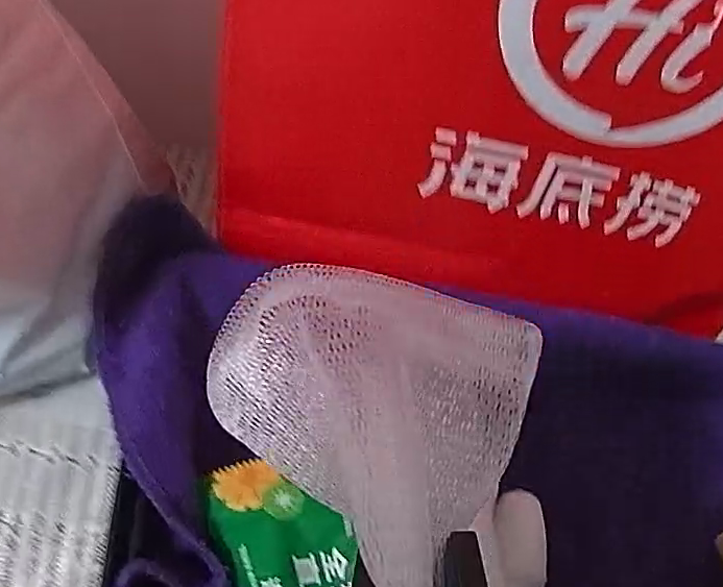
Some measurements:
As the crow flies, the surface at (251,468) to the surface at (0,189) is 11.2 cm.
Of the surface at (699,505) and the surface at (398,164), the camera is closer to the surface at (398,164).
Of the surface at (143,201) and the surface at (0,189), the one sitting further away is the surface at (143,201).
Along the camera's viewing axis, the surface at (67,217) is 18.8 cm out.
